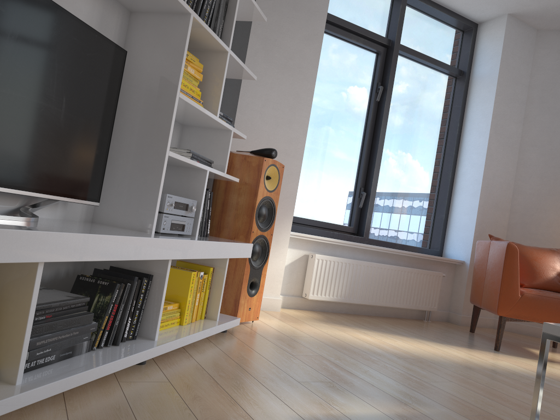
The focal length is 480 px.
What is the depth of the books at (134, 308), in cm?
193.6
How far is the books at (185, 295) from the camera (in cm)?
237.2
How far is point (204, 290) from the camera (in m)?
2.526
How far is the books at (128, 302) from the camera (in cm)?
187.5
